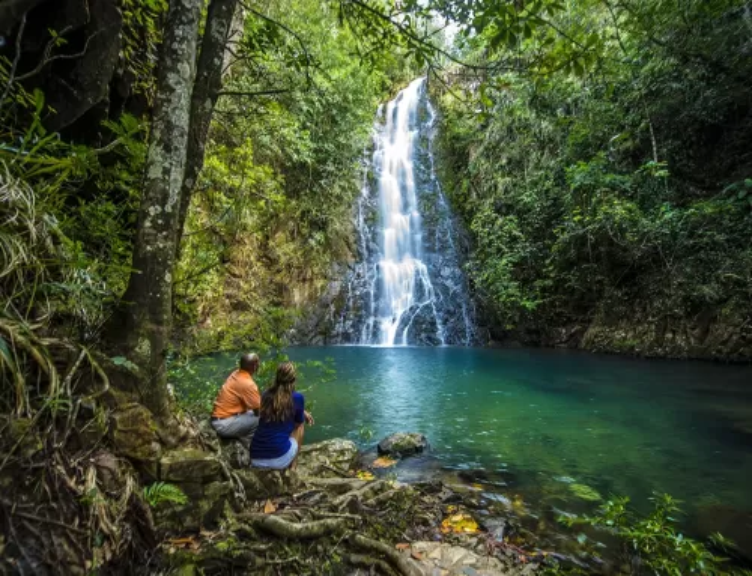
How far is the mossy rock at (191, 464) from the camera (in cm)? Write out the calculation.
Opposite edges: (159, 465), (221, 466)
True size ≈ 39.0 cm
Apparent size = √((221 − 159)² + (466 − 465)²) = 62 px
Focal length ≈ 410 px
Distance = focal length × true size / apparent size = 410 × 39.0 / 62 = 257.9 cm
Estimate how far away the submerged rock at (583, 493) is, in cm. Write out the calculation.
Opposite edges: (568, 485), (602, 499)
True size ≈ 27.8 cm
Apparent size = √((602 − 568)² + (499 − 485)²) = 37 px
Distance = focal length × true size / apparent size = 410 × 27.8 / 37 = 308.1 cm
